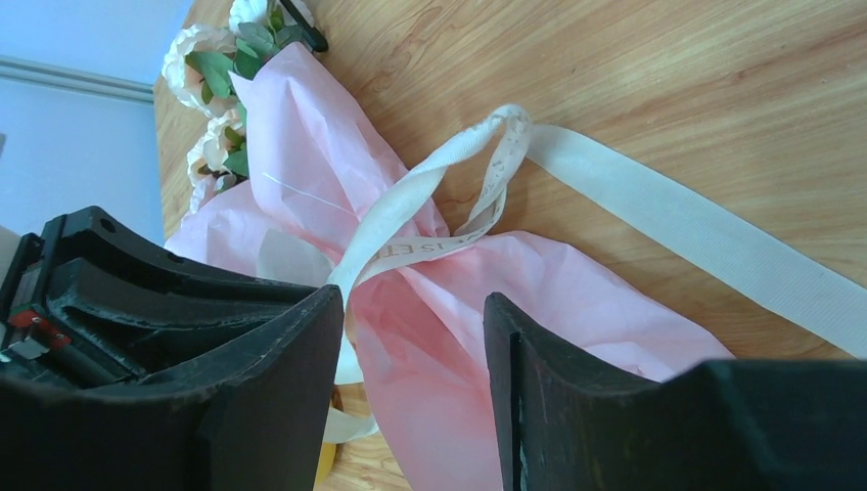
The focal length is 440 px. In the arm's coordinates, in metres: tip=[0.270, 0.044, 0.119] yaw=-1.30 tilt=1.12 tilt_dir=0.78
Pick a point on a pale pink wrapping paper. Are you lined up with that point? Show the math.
Pale pink wrapping paper: at (410, 335)
Spot straight below the gripper: (542, 283)
Offset right in the image ≈ -0.057 m
Offset up in the image ≈ -0.028 m
Image right, in the arm's axes = (cos(yaw), sin(yaw)) = (cos(-1.30), sin(-1.30)) = (0.267, -0.964)
Image up, in the arm's axes = (-sin(yaw), cos(yaw)) = (0.964, 0.267)
Move = offset right × image right + offset up × image up = -0.057 × (0.267, -0.964) + (-0.028) × (0.964, 0.267) = (-0.042, 0.047) m
Target = tip + move = (0.270, 0.044) + (-0.042, 0.047) = (0.228, 0.091) m
Distance to move = √((-0.042)² + 0.047²) = 0.063 m
Lined up (within 0.02 m)? 0.063 ≥ 0.02, so no
